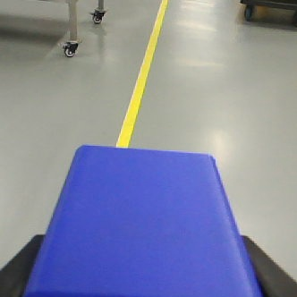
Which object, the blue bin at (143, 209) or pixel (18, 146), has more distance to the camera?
pixel (18, 146)
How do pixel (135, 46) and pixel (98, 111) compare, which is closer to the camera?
pixel (98, 111)
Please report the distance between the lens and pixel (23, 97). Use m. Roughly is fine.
2.4 meters
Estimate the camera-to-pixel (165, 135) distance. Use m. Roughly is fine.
2.1 meters
